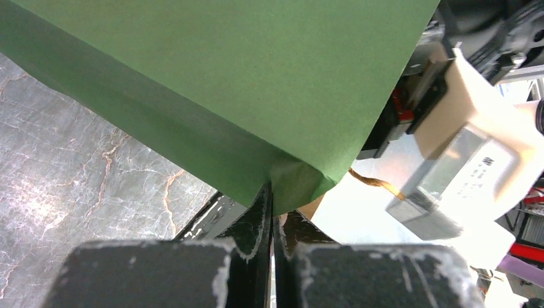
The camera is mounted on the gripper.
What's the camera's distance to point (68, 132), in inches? 9.8 in
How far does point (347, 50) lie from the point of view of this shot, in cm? 9.7 cm
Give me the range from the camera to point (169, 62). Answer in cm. 10.1 cm
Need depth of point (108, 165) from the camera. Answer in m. 0.266 m
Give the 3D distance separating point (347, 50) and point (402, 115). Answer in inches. 2.6 in
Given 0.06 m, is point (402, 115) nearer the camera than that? no
